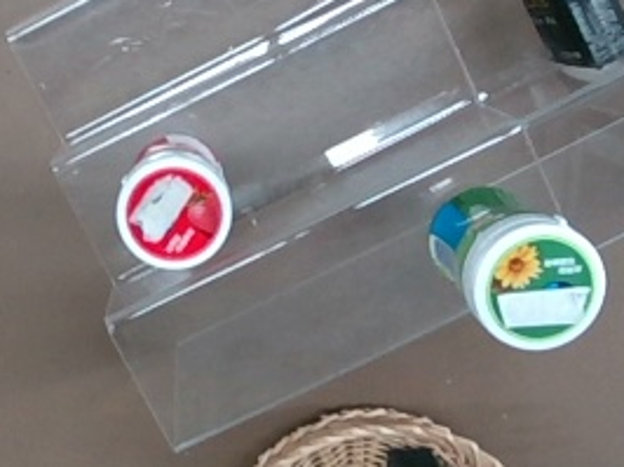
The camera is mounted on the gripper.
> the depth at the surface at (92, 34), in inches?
21.4
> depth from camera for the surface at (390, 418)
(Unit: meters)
0.615
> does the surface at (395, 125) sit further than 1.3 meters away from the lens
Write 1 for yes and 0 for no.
0
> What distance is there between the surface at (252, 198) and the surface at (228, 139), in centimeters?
3.9
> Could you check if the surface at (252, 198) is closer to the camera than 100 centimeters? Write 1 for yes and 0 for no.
1
